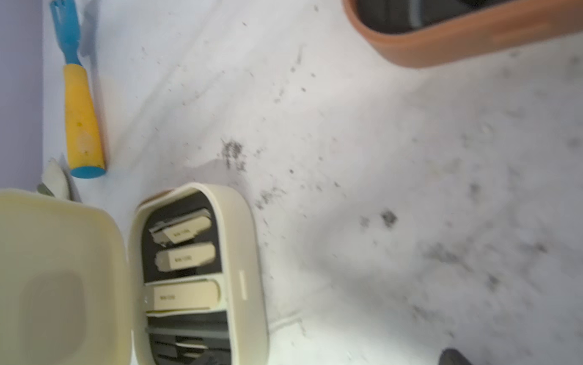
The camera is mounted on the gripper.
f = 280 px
From where the picture was taken, pixel x=152, y=274 is about 18 centimeters away.
The distance from pixel x=524, y=179 to pixel x=315, y=338 is 10 centimeters.
The depth at pixel x=575, y=137 is 7 centimeters.
